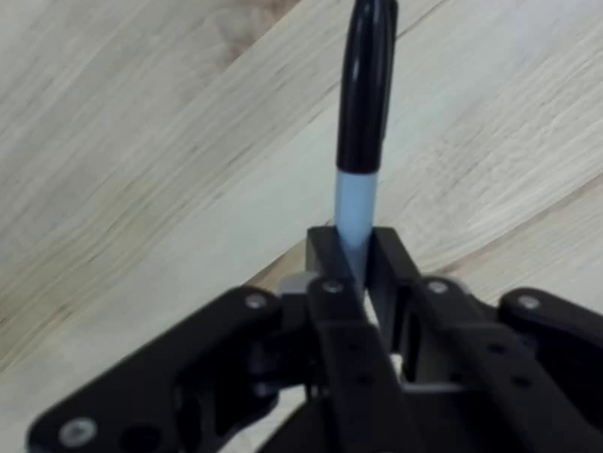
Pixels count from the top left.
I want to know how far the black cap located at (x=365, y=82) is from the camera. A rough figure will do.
14cm
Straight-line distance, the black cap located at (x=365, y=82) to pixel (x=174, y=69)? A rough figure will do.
13cm
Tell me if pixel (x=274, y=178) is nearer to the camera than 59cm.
yes
